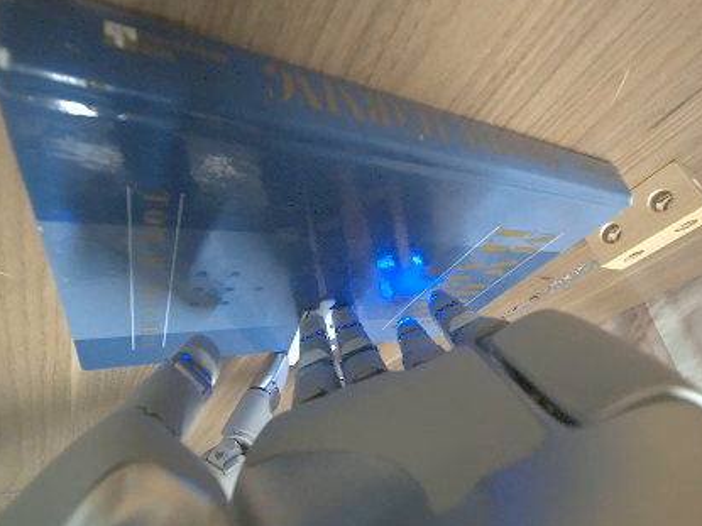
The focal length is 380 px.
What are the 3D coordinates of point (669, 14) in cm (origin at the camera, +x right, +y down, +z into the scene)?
(9.1, -6.5, 10.8)

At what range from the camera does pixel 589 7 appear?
10.1cm

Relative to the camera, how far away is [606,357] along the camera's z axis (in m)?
0.06

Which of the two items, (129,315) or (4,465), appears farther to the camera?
(4,465)

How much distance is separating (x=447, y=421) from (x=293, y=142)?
0.207 feet

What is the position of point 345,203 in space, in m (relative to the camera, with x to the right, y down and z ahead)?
(-0.001, -0.015, 0.108)

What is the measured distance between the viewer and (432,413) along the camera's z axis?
0.07 metres

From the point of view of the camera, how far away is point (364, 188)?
0.10m

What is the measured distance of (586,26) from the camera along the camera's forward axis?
105mm

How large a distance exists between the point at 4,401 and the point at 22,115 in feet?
0.70

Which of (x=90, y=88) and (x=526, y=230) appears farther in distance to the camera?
(x=526, y=230)

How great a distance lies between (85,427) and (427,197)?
279 mm

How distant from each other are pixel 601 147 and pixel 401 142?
0.10 m

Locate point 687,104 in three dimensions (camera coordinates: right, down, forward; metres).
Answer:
(0.126, -0.054, 0.140)

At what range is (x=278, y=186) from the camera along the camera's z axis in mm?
96

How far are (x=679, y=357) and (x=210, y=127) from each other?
1.948ft

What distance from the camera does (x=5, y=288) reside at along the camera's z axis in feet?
0.45

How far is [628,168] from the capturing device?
16.4 cm

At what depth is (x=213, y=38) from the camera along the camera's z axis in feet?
0.28

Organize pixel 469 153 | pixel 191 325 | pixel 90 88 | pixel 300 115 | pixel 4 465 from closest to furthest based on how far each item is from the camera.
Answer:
1. pixel 90 88
2. pixel 300 115
3. pixel 469 153
4. pixel 191 325
5. pixel 4 465

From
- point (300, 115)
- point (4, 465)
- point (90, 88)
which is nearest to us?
point (90, 88)

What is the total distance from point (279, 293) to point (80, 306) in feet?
0.20

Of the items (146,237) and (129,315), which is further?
(129,315)
